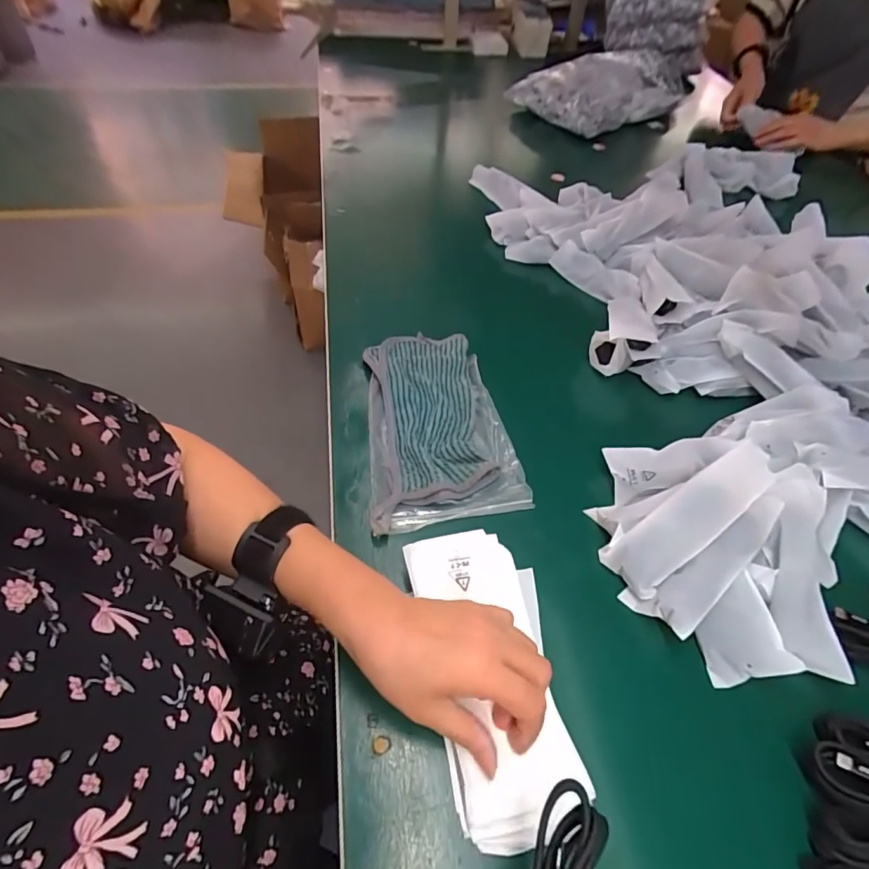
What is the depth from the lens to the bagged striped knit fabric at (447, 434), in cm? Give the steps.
Edge pixels: (418, 334), (416, 529)
Actual size parallel to the image plane ≈ 19.9 cm
Apparent size = √((418 - 416)² + (529 - 334)²) = 195 px
Focal length ≈ 490 px
Depth = focal length × actual size / apparent size = 490 × 19.9 / 195 = 50.0 cm
